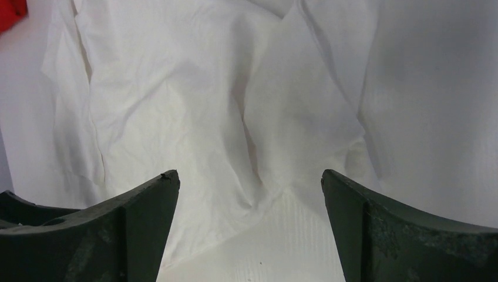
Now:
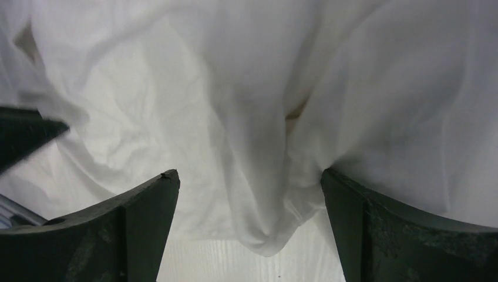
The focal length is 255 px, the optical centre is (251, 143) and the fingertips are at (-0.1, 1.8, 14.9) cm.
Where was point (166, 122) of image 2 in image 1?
[172, 150]
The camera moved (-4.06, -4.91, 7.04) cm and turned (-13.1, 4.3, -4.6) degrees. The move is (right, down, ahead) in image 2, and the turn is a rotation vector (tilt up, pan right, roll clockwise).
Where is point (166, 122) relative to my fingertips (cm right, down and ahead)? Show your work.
In image 1: (172, 150)
Lens distortion: small
With the camera's turn undone = (172, 150) rotated by (13.1, -4.3, 4.6) degrees = (150, 83)
Shift in y = 83 - 122 = -39 px
Pixels from centre = 83 - 143 = -60 px
Depth = (focal length * move down - pixels from centre * move ahead) / shift = (255 * (-4.91) - (-60) * 7.04) / (-39) = (-1252.05 - (-422.4)) / (-39) = -829.65 / (-39) = 21.3 cm
Right of the camera = (x - centre x) * depth / focal length = (166 - 251) * 21.3 / 255 = -7.1 cm
Down from the camera = (y - centre y) * depth / focal length = (122 - 143) * 21.3 / 255 = -1.8 cm
From the fingertips = (right, down, depth) - fingertips = (-7.1, -1.8, 21.3) - (-0.1, 1.8, 14.9) = (-7.0, -3.6, 6.4) cm
Between the fingers? no
